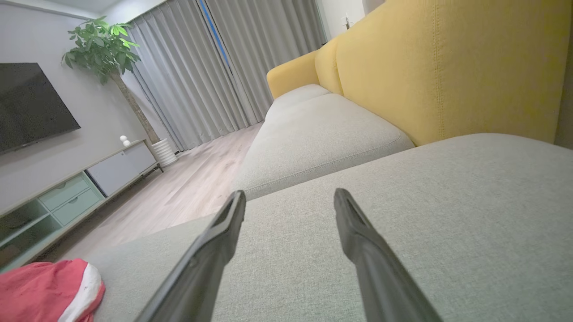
Would you say the surface at <149, 264> or the surface at <77, 37> is farther from the camera? The surface at <77, 37>.
Would you say the surface at <434, 236> or the surface at <518, 86> is farther from the camera? The surface at <518, 86>.
Would you say the surface at <254, 213> or the surface at <312, 112> is farther from the camera? The surface at <312, 112>.
How far apart, point to point, are the surface at <178, 68> and the surface at <312, 112>? 3.216 metres.
